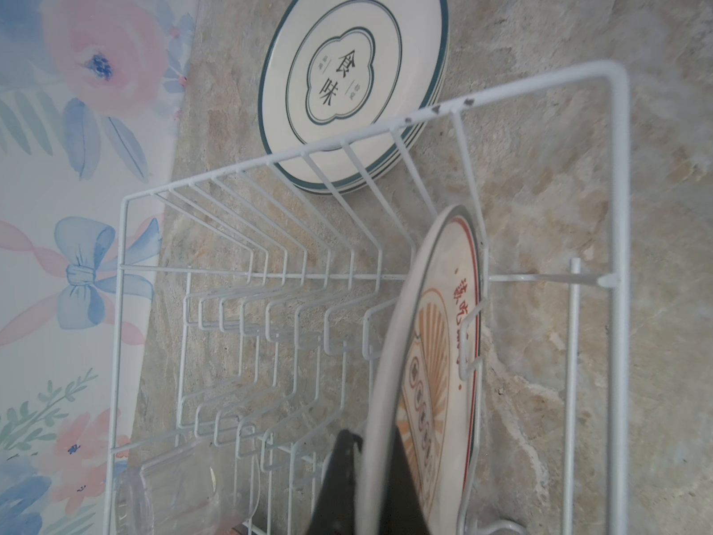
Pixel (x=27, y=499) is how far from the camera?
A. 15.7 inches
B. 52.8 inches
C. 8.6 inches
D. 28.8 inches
A
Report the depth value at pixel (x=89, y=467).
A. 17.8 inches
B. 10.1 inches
A
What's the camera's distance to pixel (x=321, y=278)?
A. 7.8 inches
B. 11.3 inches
B
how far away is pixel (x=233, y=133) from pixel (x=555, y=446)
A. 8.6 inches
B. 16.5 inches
B
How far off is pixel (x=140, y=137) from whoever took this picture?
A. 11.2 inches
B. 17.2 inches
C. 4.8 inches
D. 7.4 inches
B
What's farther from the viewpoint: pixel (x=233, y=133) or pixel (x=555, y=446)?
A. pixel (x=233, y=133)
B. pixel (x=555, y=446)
A
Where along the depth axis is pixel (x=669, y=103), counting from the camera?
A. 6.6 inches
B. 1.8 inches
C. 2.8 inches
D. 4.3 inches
A
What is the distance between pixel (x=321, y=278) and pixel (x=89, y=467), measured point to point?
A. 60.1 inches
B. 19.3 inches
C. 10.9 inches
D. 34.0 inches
B
